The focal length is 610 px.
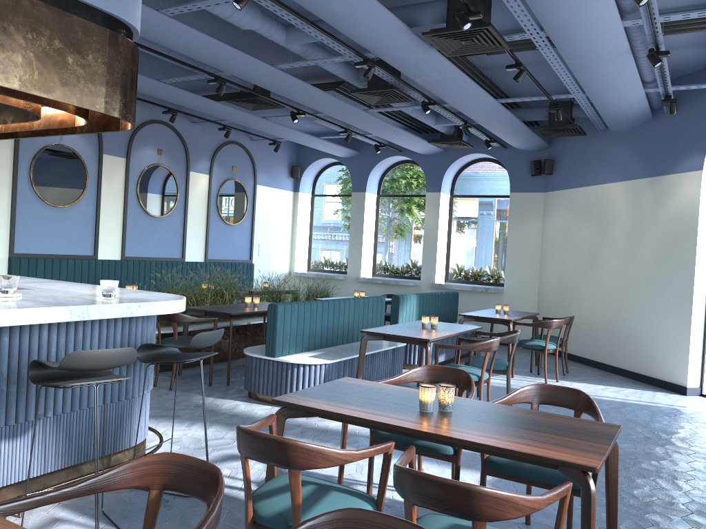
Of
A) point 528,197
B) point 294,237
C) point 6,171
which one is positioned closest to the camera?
point 6,171

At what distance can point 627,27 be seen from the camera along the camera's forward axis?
5381mm

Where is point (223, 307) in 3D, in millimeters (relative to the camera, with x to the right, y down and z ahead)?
(-1476, 489, 6945)

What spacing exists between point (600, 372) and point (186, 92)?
680cm

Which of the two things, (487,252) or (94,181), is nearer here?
(94,181)

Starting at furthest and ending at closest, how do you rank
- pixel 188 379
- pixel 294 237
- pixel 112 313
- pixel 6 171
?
pixel 294 237, pixel 6 171, pixel 188 379, pixel 112 313

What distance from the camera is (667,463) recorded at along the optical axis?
466 cm

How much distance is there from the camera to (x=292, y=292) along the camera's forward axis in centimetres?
984

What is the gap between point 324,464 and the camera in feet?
7.21

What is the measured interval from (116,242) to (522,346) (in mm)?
6017

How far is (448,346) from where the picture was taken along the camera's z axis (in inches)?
208

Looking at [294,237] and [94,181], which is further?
[294,237]

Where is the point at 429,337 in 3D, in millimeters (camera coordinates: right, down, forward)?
(676, 646, 5376)

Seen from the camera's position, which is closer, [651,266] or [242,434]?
[242,434]

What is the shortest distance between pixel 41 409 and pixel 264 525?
1687mm

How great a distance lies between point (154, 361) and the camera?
140 inches

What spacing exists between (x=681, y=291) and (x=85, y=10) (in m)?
7.00

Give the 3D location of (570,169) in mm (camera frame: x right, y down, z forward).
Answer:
(3461, -1520, 9729)

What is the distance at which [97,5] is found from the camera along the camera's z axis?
11.6 ft

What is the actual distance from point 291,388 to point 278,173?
7582mm

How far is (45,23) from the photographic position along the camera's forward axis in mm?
3280

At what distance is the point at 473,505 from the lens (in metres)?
1.83

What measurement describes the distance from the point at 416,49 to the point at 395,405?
156 inches
